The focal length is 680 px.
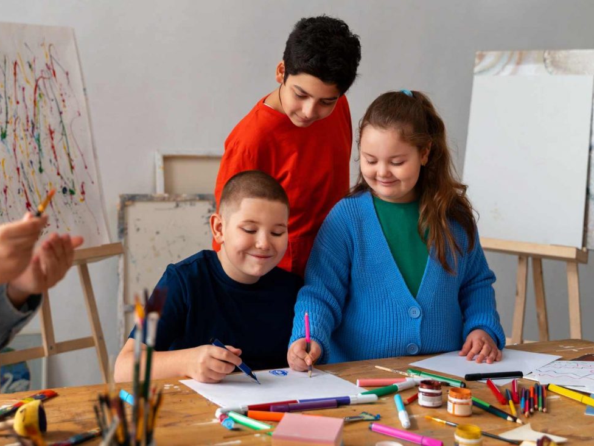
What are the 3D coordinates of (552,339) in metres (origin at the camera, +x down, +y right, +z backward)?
(0.60, 1.32, -3.52)

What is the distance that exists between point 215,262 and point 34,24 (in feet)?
4.90

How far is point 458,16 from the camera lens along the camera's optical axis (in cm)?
331

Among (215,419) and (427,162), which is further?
(427,162)

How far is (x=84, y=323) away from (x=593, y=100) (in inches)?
84.3

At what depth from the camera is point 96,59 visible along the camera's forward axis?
8.88 feet

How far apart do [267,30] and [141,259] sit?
1125 millimetres

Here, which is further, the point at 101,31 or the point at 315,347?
the point at 101,31

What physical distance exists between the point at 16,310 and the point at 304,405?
1.54ft

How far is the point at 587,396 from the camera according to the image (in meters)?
1.19

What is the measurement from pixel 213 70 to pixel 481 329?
177cm

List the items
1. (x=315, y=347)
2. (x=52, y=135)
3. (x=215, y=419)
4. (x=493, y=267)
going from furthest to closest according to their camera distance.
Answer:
(x=493, y=267) → (x=52, y=135) → (x=315, y=347) → (x=215, y=419)

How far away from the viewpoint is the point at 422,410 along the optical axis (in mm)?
1133

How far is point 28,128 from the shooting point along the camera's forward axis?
84.1 inches

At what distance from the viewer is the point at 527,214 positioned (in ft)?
8.46

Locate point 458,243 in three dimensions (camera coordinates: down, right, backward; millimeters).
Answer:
(50, 394, -1659)

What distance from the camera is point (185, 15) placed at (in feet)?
9.28

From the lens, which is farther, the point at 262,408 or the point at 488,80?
the point at 488,80

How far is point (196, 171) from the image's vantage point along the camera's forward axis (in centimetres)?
289

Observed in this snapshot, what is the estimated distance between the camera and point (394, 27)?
126 inches

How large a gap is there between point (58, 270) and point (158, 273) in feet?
6.50

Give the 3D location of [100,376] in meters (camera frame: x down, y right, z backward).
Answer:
(0.65, -0.83, -2.88)

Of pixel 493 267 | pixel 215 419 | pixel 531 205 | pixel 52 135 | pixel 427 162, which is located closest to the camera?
pixel 215 419
